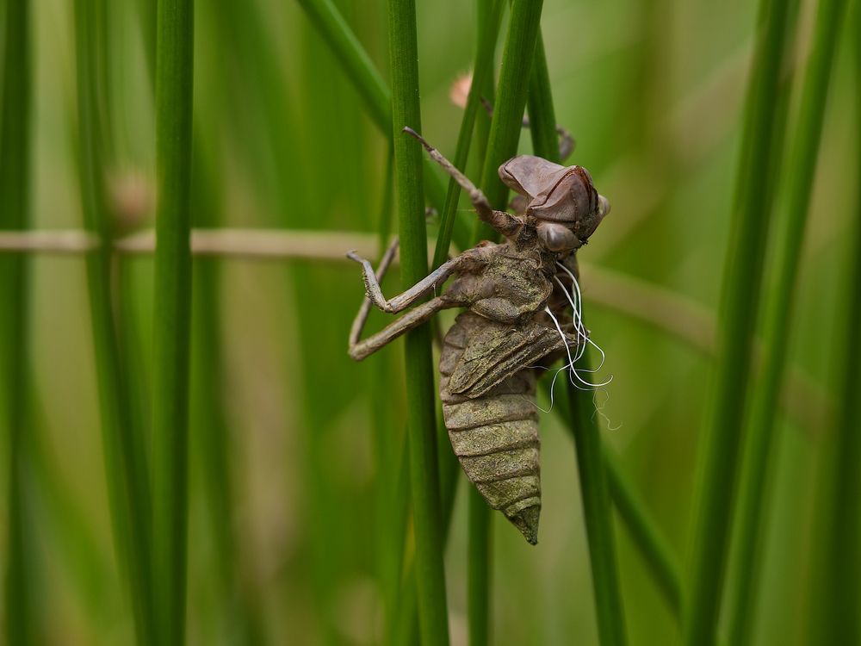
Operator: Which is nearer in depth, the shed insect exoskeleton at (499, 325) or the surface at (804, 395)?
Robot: The shed insect exoskeleton at (499, 325) is the nearer one.
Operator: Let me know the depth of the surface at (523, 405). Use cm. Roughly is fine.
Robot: I'd say 9 cm.
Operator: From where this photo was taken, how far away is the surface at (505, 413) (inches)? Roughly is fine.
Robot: Maybe 3 in.
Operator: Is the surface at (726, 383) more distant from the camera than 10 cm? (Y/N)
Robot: N
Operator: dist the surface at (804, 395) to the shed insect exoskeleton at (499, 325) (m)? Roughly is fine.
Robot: About 0.06 m apart.
